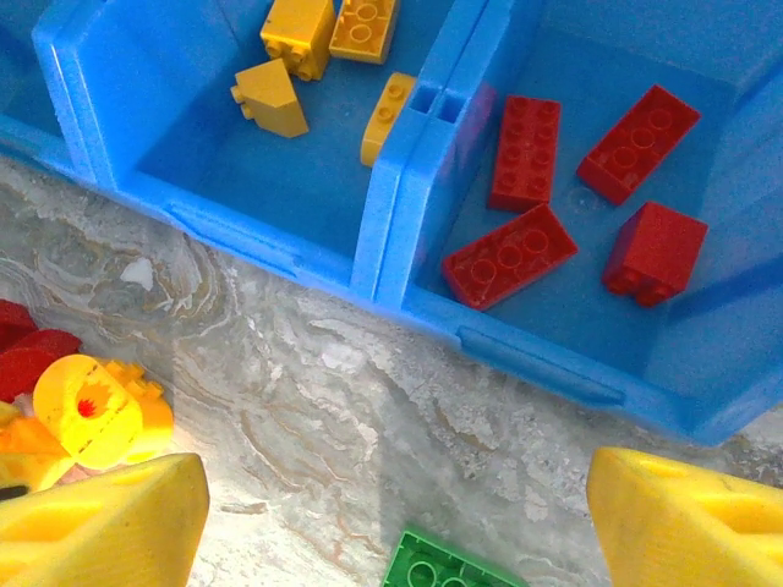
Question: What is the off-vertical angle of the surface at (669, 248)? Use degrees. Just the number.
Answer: 88

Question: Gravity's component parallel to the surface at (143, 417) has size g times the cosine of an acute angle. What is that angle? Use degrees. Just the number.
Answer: 14

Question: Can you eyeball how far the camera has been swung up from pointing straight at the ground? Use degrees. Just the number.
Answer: 15

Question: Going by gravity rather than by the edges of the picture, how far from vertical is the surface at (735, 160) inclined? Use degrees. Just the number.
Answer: 0

